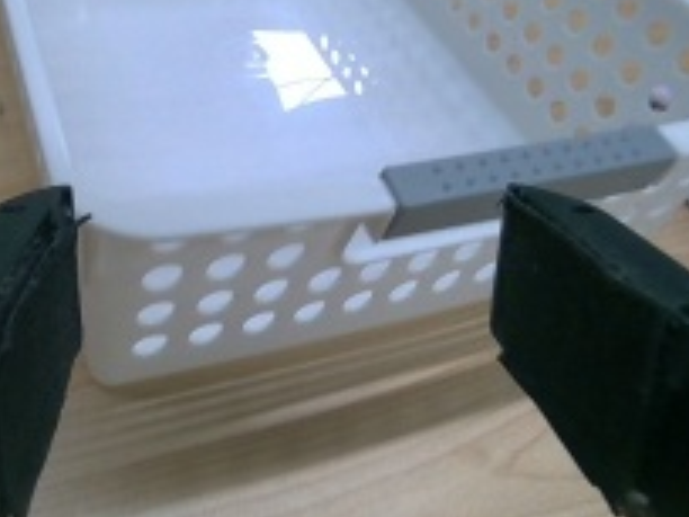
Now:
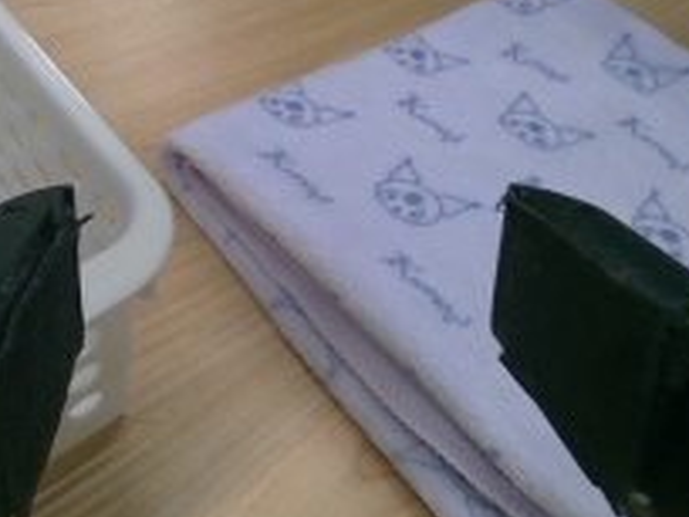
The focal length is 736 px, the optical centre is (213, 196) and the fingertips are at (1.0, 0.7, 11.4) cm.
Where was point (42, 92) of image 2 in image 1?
[680, 7]
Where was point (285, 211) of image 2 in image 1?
out of view
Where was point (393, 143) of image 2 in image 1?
out of view
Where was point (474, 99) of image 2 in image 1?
out of view
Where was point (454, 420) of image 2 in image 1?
out of view
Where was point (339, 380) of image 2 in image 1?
out of view
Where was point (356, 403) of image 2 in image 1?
out of view
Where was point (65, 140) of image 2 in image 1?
out of view
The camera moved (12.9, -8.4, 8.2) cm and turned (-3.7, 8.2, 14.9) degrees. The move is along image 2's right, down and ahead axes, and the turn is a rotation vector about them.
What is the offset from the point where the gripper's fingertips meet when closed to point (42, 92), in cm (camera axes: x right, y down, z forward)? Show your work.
In image 1: (680, 7)
Lens distortion: small
Without the rotation = (680, 7) rotated by (3.7, -8.2, -14.9) degrees = (488, -125)
Shift in x = 488 − 42 = 446 px
Pixels from centre = 488 − 213 = 275 px
Depth = (focal length × move right − pixels from centre × move ahead) ÷ shift = (736 × 12.9 − 275 × 8.2) ÷ 446 = (9494.4 − 2255) ÷ 446 = 7239.4 ÷ 446 = 16.2 cm
Right of the camera = (x − centre x) × depth ÷ focal length = (42 − 213) × 16.2 ÷ 736 = -3.8 cm
Down from the camera = (y − centre y) × depth ÷ focal length = (92 − 196) × 16.2 ÷ 736 = -2.3 cm
Offset = (right, down, depth) − fingertips = (-3.8, -2.3, 16.2) − (1.0, 0.7, 11.4) = (-4.8, -3.0, 4.8) cm
If I closed now, would that point be between the fingertips? no
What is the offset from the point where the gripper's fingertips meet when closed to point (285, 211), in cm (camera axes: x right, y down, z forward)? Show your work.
In image 1: out of view, so can't triangulate
Depth ≈ 20.6 cm
Right of the camera = (x − centre x) × depth ÷ focal length = (285 − 213) × 20.6 ÷ 736 = 2.0 cm
Down from the camera = (y − centre y) × depth ÷ focal length = (211 − 196) × 20.6 ÷ 736 = 0.4 cm
Offset = (right, down, depth) − fingertips = (2.0, 0.4, 20.6) − (1.0, 0.7, 11.4) = (1.0, -0.3, 9.2) cm
If I closed now, would that point be between the fingertips? no
